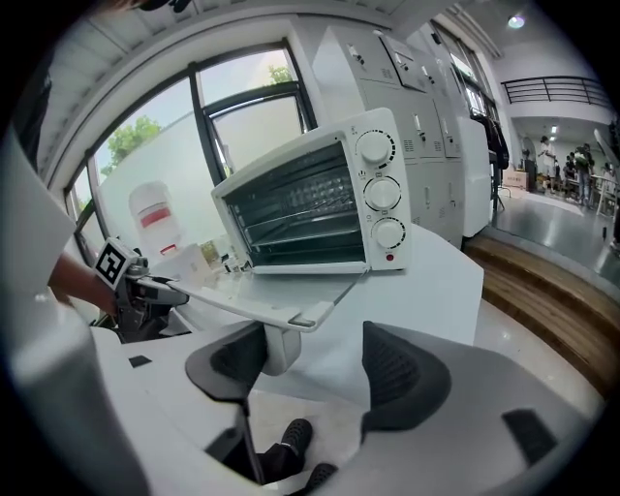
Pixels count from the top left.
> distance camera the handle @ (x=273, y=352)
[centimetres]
approximately 8.1 centimetres
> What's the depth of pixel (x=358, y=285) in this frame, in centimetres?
approximately 27.2 centimetres
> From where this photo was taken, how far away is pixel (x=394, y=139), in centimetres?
approximately 15.5 centimetres
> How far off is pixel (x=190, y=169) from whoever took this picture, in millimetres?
approximately 1013 millimetres
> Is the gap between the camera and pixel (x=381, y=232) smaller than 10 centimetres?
no
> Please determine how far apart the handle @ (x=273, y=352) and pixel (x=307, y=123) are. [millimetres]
approximately 1588 millimetres
